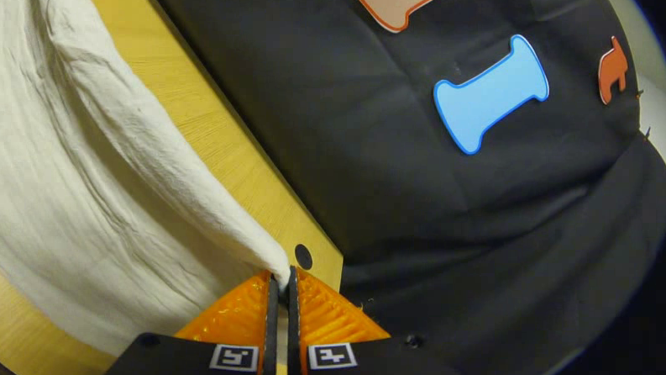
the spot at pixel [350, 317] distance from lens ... 8.6 centimetres.
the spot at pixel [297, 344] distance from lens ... 7.0 centimetres.
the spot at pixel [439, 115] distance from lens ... 43.9 centimetres.
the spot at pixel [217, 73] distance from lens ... 41.1 centimetres.
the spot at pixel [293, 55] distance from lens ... 38.0 centimetres.
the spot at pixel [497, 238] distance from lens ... 62.7 centimetres.
